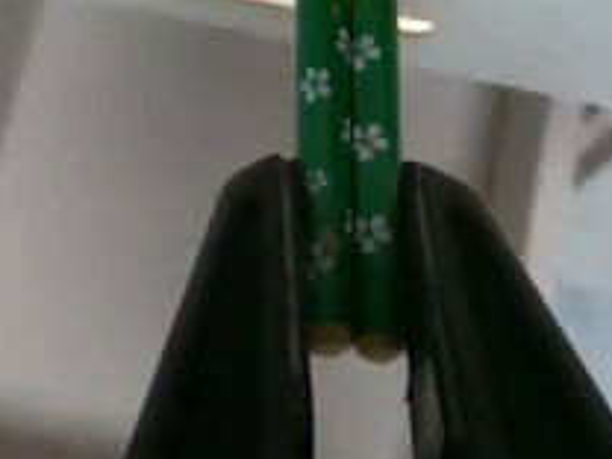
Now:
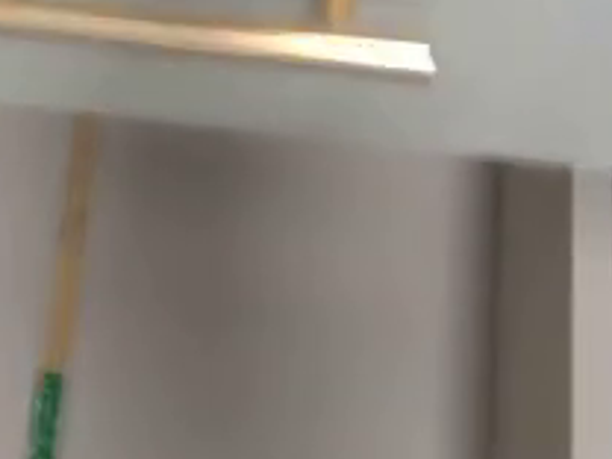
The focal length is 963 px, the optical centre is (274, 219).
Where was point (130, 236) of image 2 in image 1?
[192, 102]
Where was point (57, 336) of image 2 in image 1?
[126, 179]
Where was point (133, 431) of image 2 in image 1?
[181, 260]
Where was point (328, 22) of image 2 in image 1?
out of view
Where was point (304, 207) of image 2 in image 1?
hidden
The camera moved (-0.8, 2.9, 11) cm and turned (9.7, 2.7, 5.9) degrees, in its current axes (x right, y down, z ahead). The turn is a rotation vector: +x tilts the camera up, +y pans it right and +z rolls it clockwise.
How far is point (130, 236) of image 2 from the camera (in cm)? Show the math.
Same point in image 1: (192, 102)
Lens distortion: small
Corrected for the turn = (192, 102) rotated by (-9.7, -2.7, -5.9) degrees = (143, 277)
Disparity in y = 277 − 236 = 41 px
Pixels from centre = 277 − 219 = 58 px
Depth = (focal length × move down − pixels from centre × move ahead) ÷ disparity = (963 × 2.9 − 58 × 11) ÷ 41 = (2792.7 − 638) ÷ 41 = 2154.7 ÷ 41 = 52.6 cm
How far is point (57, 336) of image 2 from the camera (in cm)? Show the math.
Same point in image 1: (126, 179)
Lens distortion: small
Corrected for the turn = (126, 179) rotated by (-9.7, -2.7, -5.9) degrees = (83, 361)
Disparity in x = 83 − 57 = 26 px
Pixels from centre = 83 − 274 = -191 px
Depth = (focal length × move right − pixels from centre × move ahead) ÷ disparity = (963 × (-0.8) − (-191) × 11) ÷ 26 = (-770.4 − (-2101)) ÷ 26 = 1330.6 ÷ 26 = 51.2 cm
